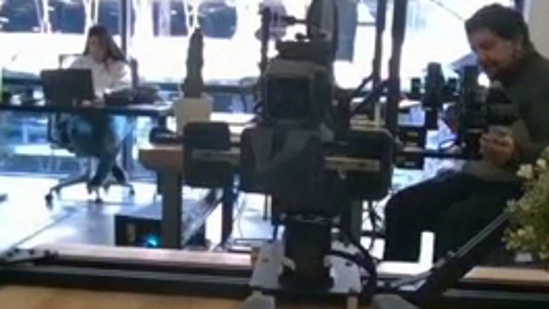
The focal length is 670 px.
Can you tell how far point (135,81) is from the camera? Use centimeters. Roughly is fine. approx. 411 centimeters
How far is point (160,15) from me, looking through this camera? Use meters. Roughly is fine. approx. 4.07 meters
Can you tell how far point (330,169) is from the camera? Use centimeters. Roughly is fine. approx. 60 centimeters
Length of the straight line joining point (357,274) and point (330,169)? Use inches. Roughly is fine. approx. 9 inches
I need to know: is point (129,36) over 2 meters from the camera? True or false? true
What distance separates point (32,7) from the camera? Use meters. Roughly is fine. approx. 4.14 meters
